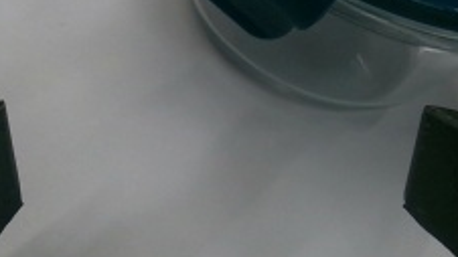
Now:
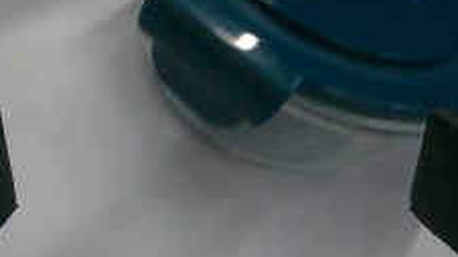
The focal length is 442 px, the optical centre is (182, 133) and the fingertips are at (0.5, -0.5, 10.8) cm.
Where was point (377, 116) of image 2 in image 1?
[438, 22]
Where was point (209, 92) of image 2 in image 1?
out of view
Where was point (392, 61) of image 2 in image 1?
out of view
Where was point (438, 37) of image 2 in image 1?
out of view
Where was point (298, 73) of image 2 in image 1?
out of view
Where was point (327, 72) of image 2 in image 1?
out of view
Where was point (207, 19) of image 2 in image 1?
out of view
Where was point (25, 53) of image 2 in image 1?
out of view
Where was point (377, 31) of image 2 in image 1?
out of view
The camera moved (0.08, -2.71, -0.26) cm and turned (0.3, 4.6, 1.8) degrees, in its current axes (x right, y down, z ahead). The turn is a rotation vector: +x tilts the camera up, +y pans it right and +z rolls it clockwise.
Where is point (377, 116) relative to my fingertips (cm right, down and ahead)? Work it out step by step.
Same point in image 1: (438, 22)
Lens distortion: small
With the camera's turn undone = (438, 22) rotated by (-0.3, -4.6, -1.8) degrees = (389, 22)
Shift in y = 22 − 116 = -94 px
Pixels from centre = 22 − 133 = -111 px
Depth = (focal length × move down − pixels from centre × move ahead) / shift = (442 × (-2.71) − (-111) × (-0.26)) / (-94) = (-1197.82 − 28.86) / (-94) = -1226.68 / (-94) = 13.0 cm
Right of the camera = (x − centre x) × depth / focal length = (377 − 182) × 13.0 / 442 = 5.7 cm
Down from the camera = (y − centre y) × depth / focal length = (116 − 133) × 13.0 / 442 = -0.5 cm
Offset = (right, down, depth) − fingertips = (5.7, -0.5, 13.0) − (0.5, -0.5, 10.8) = (5.2, 0.0, 2.2) cm
Between the fingers? no
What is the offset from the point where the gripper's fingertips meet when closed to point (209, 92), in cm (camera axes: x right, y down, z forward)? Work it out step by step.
Same point in image 1: out of view, so can't triangulate
Depth ≈ 12.9 cm
Right of the camera = (x − centre x) × depth / focal length = (209 − 182) × 12.9 / 442 = 0.8 cm
Down from the camera = (y − centre y) × depth / focal length = (92 − 133) × 12.9 / 442 = -1.2 cm
Offset = (right, down, depth) − fingertips = (0.8, -1.2, 12.9) − (0.5, -0.5, 10.8) = (0.3, -0.7, 2.1) cm
Between the fingers? no
